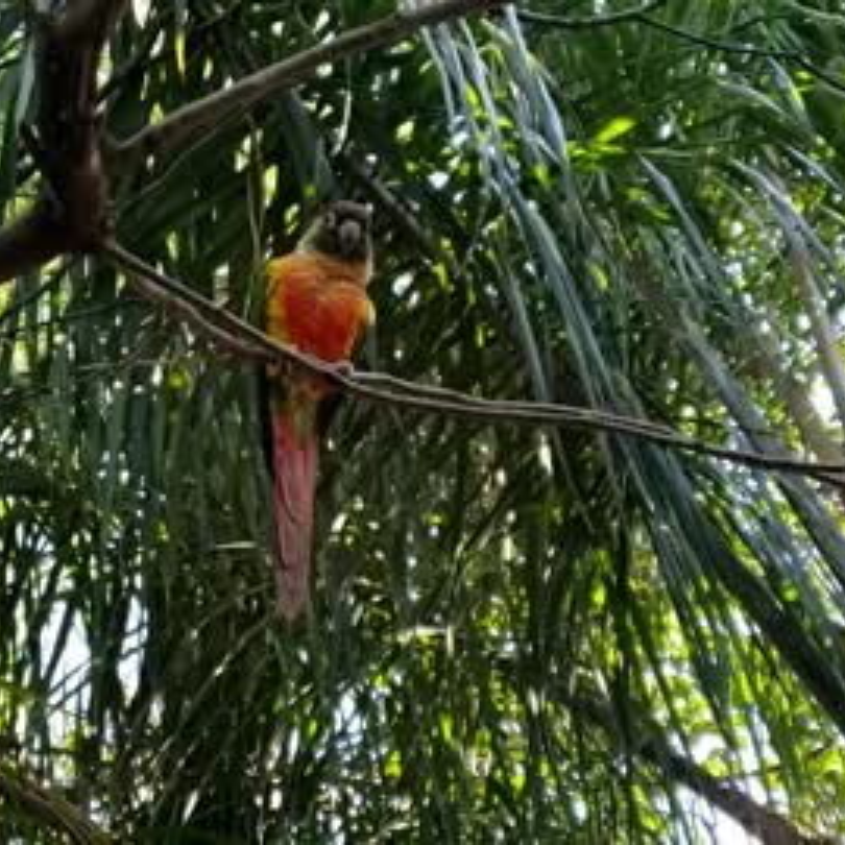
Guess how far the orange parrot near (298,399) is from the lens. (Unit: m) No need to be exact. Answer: 1.6
